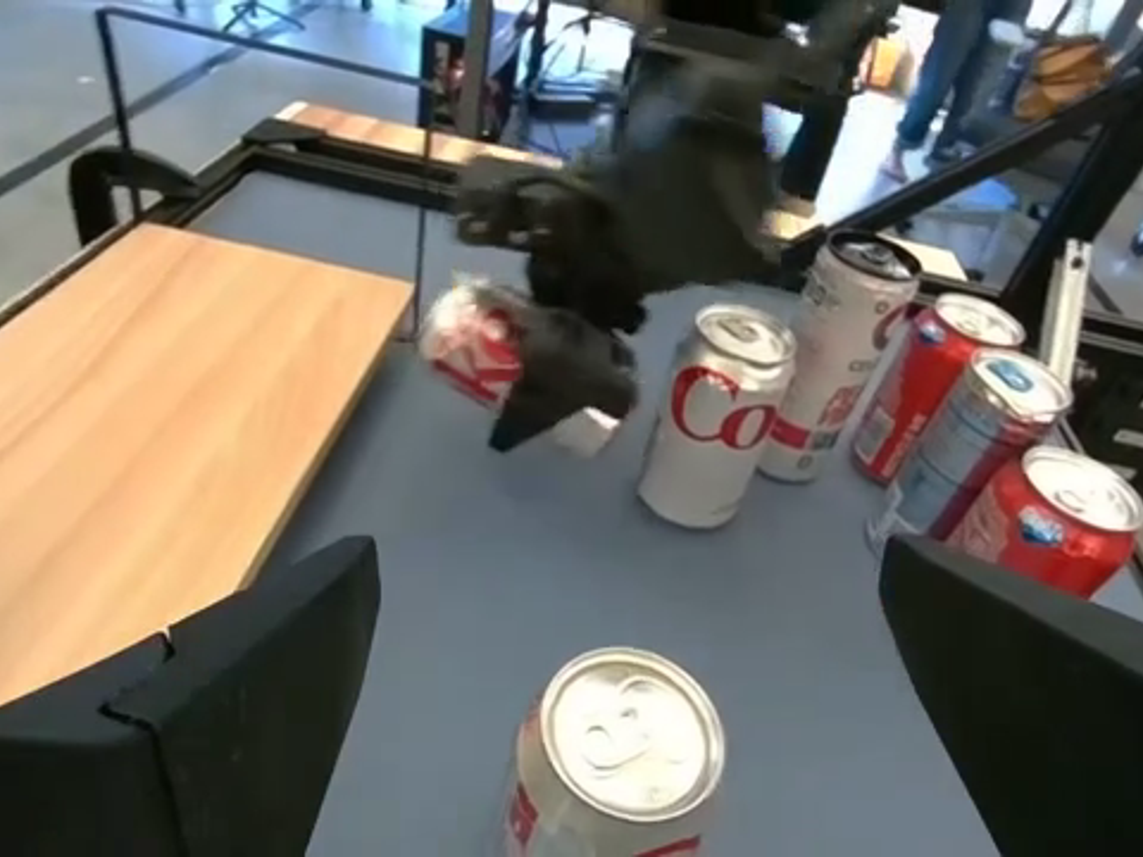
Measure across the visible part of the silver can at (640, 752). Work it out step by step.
Real span ≈ 5.9 cm
Edge pixels: (517, 752), (722, 752)
Span in the image = 722 − 517 = 205 px
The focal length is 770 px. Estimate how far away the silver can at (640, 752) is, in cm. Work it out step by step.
Depth = focal length × real span ÷ span in the image = 770 × 5.9 ÷ 205 = 22.2 cm
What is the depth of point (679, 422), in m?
0.42
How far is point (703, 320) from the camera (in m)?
0.42
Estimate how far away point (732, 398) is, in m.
0.40
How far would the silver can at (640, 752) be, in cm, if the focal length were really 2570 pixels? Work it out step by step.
Depth = focal length × real span ÷ span in the image = 2570 × 5.9 ÷ 205 = 74.0 cm
